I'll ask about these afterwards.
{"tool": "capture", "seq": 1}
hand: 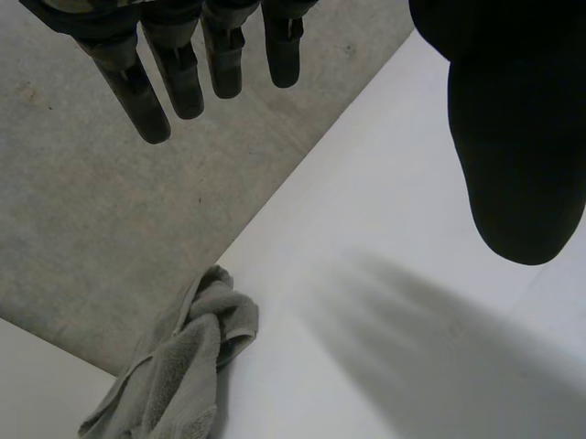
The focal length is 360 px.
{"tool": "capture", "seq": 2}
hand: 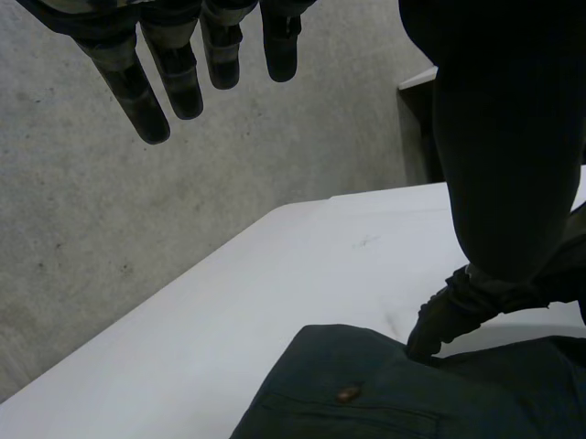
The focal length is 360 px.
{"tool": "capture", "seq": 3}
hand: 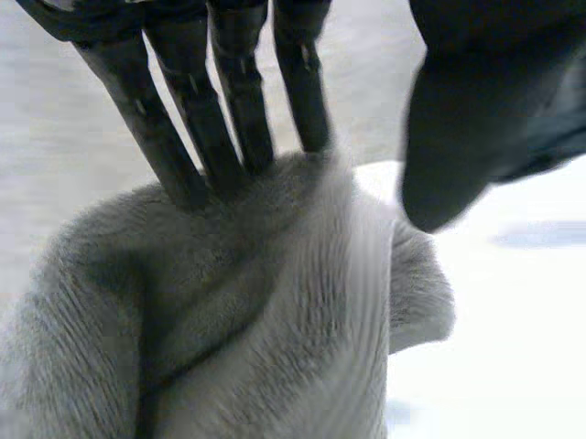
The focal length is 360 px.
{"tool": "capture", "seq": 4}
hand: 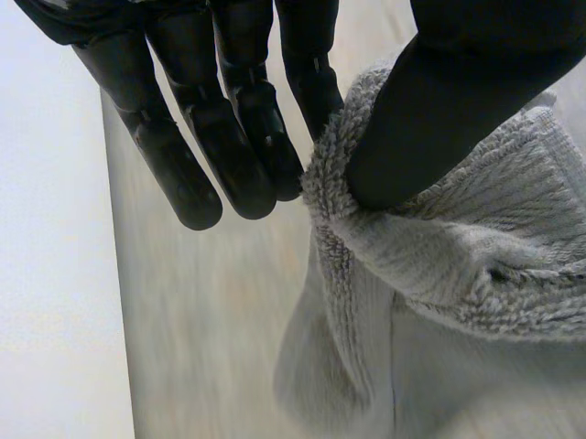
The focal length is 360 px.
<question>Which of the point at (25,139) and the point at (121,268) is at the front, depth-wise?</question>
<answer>The point at (25,139)</answer>
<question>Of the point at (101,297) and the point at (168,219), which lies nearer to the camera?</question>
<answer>The point at (101,297)</answer>
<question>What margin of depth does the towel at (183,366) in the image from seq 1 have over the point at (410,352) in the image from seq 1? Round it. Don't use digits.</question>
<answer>Five inches</answer>
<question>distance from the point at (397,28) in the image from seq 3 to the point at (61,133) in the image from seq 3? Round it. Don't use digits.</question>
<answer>Thirty-nine inches</answer>
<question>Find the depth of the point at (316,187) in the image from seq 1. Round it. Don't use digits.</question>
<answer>Twenty-two inches</answer>
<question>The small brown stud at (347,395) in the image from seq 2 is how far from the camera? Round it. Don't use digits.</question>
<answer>Twelve inches</answer>
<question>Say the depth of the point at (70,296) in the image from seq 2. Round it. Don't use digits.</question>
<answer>Twenty-four inches</answer>
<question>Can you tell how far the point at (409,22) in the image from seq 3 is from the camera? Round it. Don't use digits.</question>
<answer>Forty-five inches</answer>
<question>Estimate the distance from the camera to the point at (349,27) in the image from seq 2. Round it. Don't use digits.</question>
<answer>Fifty-three inches</answer>
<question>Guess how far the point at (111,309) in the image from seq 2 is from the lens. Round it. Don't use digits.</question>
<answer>Twenty-six inches</answer>
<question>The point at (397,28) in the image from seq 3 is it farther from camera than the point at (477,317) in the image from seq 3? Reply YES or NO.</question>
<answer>YES</answer>
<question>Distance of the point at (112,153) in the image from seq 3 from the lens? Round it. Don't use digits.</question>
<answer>Twenty-three inches</answer>
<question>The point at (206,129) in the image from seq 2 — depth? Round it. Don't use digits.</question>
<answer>Thirty-three inches</answer>
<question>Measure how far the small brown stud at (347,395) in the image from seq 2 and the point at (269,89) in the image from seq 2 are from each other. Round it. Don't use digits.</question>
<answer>Thirty-five inches</answer>
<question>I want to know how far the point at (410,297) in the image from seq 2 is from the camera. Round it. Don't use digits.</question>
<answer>Sixteen inches</answer>
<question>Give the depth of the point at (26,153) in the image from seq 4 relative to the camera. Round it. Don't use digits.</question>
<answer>Eighteen inches</answer>
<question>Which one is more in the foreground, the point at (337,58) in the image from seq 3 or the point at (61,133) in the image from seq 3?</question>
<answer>The point at (61,133) in the image from seq 3</answer>
